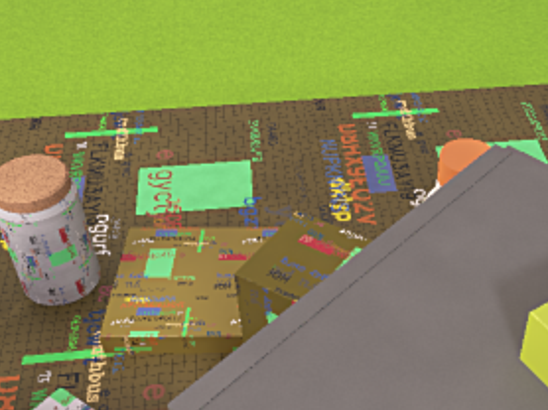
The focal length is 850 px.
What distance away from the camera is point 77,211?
76.5 centimetres

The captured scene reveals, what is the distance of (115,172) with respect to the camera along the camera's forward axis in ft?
3.134

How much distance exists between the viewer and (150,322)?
0.753 metres

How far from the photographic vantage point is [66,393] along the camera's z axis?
0.730 metres

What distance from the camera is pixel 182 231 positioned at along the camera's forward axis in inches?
33.06

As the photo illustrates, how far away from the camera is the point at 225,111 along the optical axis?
40.69 inches
